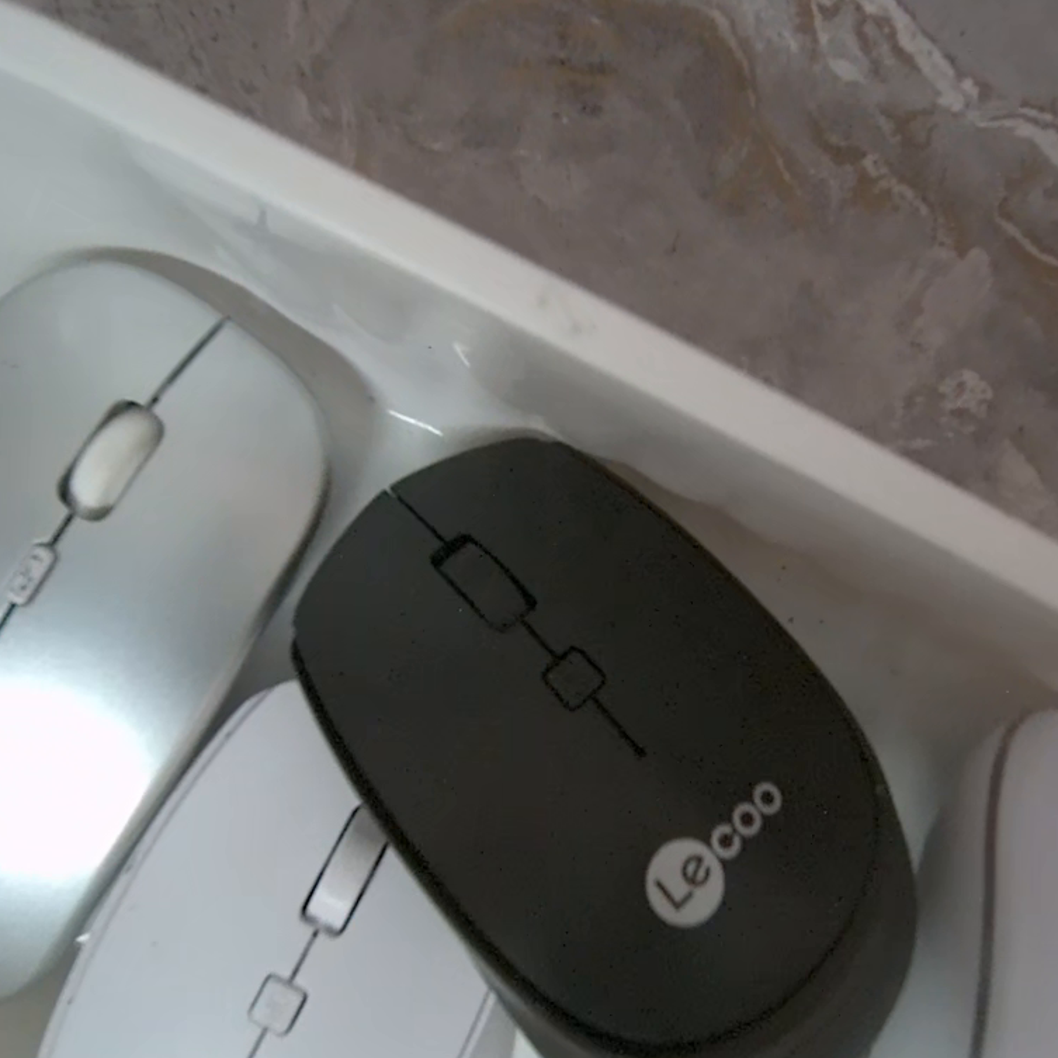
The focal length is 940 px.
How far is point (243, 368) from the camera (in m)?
0.15
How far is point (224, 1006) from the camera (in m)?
0.13
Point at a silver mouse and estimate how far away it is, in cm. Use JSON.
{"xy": [30, 600], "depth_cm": 13.7}
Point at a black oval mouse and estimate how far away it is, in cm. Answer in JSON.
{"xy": [611, 765], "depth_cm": 12.0}
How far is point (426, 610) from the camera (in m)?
0.12
